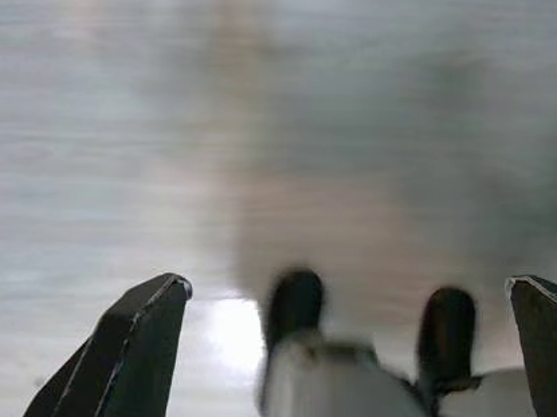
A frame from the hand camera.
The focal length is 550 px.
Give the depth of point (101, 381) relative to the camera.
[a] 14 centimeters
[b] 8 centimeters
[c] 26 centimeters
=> b
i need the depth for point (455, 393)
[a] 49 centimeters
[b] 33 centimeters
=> a
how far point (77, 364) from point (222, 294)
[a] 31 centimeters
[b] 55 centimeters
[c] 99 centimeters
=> b
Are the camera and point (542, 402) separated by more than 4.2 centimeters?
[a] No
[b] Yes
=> b
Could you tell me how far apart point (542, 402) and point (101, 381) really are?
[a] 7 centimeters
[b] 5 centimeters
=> a
